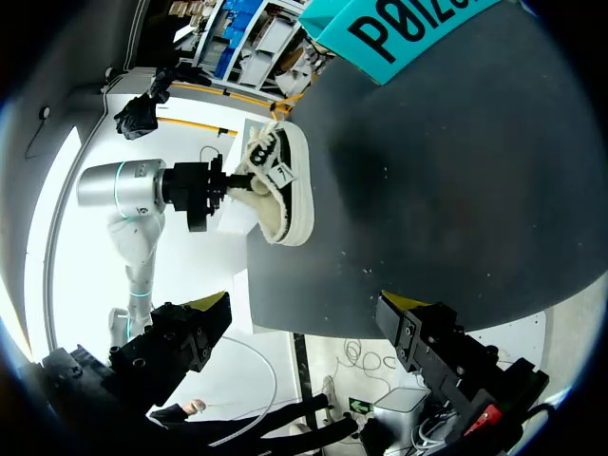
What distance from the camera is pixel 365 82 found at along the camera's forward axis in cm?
32.9

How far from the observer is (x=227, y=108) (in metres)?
1.870

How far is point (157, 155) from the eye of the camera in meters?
1.414

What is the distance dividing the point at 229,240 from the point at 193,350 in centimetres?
169.3

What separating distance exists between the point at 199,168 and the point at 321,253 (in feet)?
0.904

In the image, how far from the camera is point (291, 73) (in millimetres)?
1910

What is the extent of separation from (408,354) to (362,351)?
1357 millimetres

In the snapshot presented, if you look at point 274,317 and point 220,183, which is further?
point 274,317

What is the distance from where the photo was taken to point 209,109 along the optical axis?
5.793ft

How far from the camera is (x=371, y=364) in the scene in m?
1.021

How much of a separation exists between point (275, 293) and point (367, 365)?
3.317 feet

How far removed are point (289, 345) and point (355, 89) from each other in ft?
6.269

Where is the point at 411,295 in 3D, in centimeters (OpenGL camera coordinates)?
(14.0, -9.2, -22.6)

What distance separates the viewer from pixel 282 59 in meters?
1.856

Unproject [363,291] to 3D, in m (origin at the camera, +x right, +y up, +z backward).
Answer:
(0.092, -0.104, -0.298)

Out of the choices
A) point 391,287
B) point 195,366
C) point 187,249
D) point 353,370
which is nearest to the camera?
point 195,366

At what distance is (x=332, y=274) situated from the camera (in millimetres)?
366

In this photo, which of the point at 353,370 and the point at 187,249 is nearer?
the point at 353,370

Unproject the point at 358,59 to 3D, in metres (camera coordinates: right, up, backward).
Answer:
(0.088, 0.274, -0.238)

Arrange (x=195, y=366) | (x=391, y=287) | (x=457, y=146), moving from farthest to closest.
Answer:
(x=391, y=287), (x=457, y=146), (x=195, y=366)

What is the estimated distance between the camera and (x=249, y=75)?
172.8cm

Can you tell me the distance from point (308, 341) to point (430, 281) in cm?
174.1

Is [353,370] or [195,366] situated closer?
[195,366]
